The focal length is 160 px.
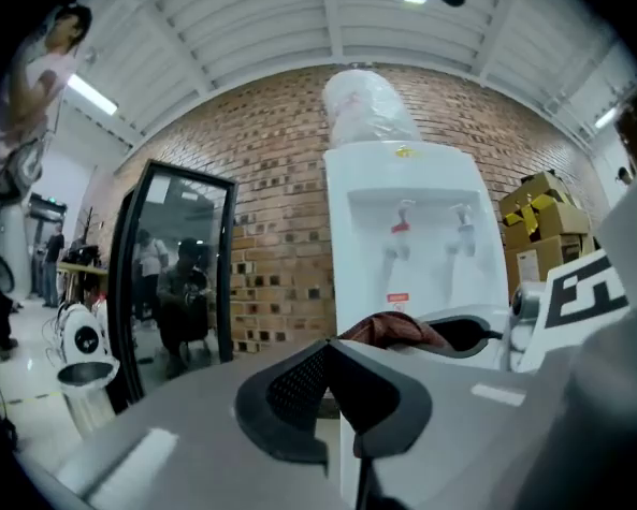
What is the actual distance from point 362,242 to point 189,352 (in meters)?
0.63

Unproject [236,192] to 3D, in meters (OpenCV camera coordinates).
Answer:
(-0.333, -0.256, 0.604)

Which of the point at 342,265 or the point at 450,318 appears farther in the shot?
the point at 342,265

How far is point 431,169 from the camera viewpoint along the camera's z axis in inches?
8.55

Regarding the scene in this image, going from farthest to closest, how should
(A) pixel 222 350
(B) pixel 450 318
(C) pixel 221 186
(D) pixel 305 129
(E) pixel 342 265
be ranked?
(D) pixel 305 129, (C) pixel 221 186, (A) pixel 222 350, (E) pixel 342 265, (B) pixel 450 318

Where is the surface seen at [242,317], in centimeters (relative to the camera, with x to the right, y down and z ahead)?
(-34.2, 27.6, 65.8)

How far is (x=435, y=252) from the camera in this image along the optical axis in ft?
0.74

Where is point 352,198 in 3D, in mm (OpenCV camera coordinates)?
(53, -89, 240)

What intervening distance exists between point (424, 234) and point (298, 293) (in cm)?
51.4

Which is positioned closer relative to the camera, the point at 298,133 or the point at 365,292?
the point at 365,292

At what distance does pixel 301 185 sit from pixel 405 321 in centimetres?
72.4

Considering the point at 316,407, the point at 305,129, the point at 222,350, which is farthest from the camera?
the point at 305,129

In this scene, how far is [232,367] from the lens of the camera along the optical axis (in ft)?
0.21

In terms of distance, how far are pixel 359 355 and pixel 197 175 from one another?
74.1 cm

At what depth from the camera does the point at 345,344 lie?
0.310ft

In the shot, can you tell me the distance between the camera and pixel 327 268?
0.64 m

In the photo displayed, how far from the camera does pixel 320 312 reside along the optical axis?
61.0cm

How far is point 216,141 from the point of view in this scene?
90.0 cm

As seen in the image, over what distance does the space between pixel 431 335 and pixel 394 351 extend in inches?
1.37

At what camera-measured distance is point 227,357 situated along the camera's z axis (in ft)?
1.53

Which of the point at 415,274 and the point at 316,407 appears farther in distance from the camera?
the point at 415,274

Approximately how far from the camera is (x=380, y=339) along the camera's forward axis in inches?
5.04

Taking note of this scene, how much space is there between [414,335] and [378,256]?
14.1 cm
